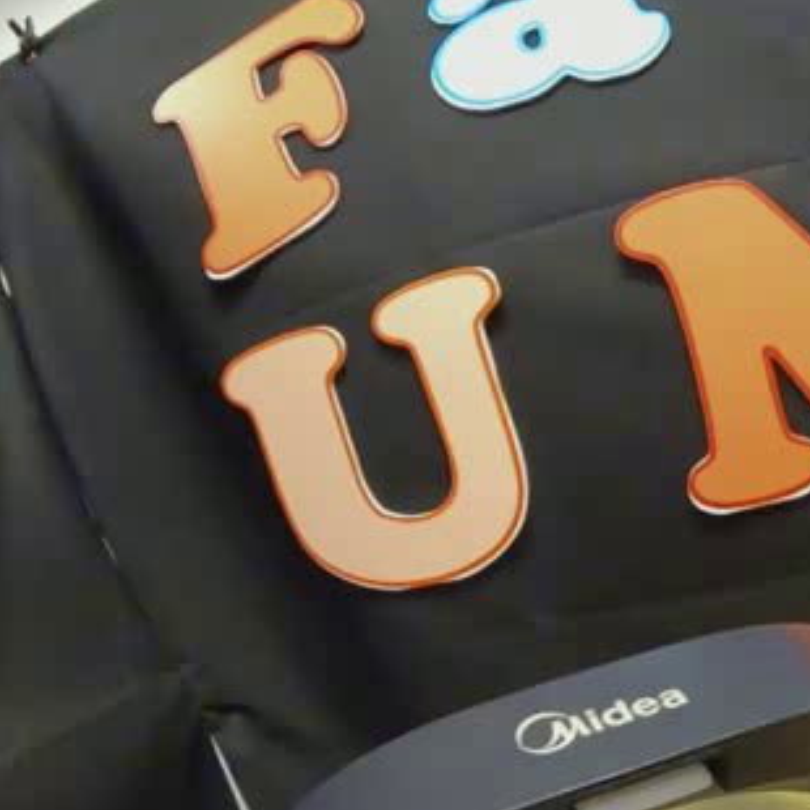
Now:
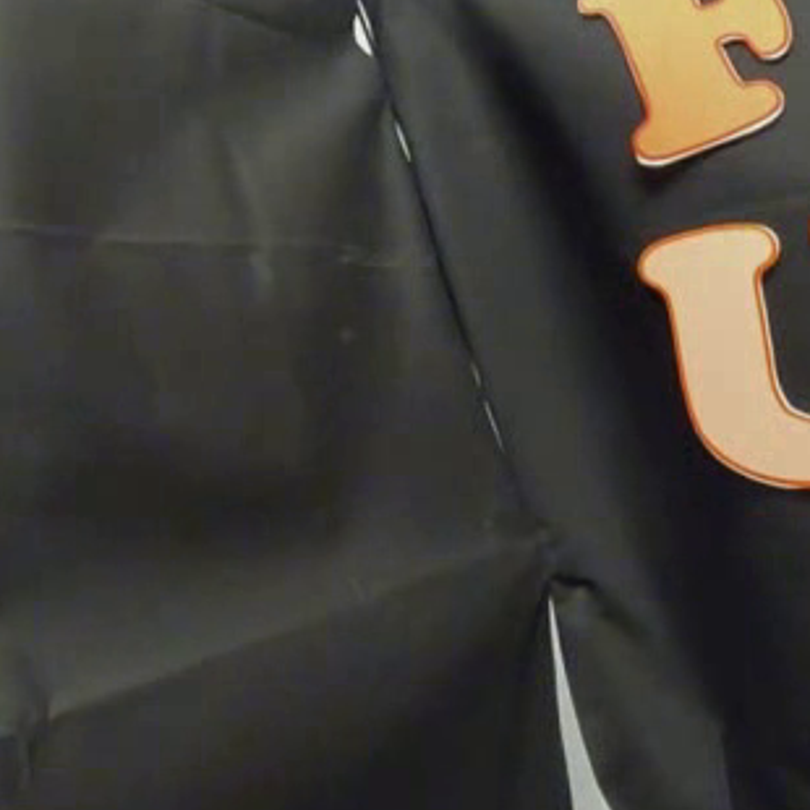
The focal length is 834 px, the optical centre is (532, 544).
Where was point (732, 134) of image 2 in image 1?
[291, 234]
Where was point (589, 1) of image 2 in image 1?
[162, 108]
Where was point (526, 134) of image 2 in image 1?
[118, 255]
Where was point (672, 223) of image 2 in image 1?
[247, 336]
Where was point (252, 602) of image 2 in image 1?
out of view
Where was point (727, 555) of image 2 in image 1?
[369, 660]
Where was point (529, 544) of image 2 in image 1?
[171, 679]
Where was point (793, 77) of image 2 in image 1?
[347, 161]
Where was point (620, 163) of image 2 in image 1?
[194, 279]
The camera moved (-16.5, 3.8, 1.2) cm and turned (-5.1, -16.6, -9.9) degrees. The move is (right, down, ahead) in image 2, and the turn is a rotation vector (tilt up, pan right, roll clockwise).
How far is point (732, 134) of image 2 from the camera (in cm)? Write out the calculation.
Match in image 1: (291, 234)
Lens distortion: too large to triangulate
Estimated depth ~ 79.1 cm
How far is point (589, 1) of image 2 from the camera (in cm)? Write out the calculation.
Match in image 1: (162, 108)
Lens distortion: too large to triangulate
Estimated depth ~ 84.5 cm
